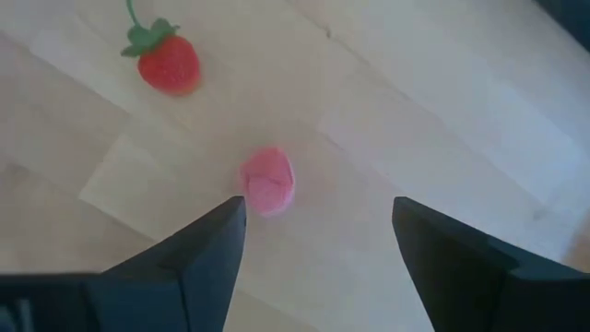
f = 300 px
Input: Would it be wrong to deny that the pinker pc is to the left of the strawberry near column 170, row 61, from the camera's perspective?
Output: no
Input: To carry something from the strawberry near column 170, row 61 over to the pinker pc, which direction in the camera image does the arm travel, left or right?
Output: right
